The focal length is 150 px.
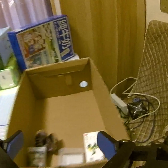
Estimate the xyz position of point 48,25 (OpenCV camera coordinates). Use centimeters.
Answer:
(-14.5, -25.9, 60.0)

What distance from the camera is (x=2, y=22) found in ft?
4.245

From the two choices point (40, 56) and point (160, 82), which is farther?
point (160, 82)

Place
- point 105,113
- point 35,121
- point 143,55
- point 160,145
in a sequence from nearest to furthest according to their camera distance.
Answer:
point 160,145
point 105,113
point 35,121
point 143,55

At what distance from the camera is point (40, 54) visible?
61.4 centimetres

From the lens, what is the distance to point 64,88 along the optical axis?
1.654 ft

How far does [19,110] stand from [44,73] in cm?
16.4

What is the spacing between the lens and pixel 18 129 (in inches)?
11.72

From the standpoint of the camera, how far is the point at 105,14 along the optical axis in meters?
0.743

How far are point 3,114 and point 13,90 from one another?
0.463 ft

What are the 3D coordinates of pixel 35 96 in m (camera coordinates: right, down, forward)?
(-0.171, 0.042, 0.499)

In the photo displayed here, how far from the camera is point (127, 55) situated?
3.011 ft

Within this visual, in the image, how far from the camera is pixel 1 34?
558 millimetres

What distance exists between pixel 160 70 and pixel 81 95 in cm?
45.8

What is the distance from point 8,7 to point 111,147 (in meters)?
1.587

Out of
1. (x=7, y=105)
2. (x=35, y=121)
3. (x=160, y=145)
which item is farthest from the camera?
(x=7, y=105)

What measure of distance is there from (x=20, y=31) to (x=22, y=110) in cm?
33.0

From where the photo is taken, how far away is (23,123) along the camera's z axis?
338 millimetres

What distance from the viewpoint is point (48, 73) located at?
461 millimetres

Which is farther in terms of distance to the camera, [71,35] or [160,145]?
[71,35]

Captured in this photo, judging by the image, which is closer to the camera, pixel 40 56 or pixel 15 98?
pixel 15 98

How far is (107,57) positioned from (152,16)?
38.1 centimetres

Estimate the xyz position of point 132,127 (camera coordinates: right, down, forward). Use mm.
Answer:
(278, 235, 772)
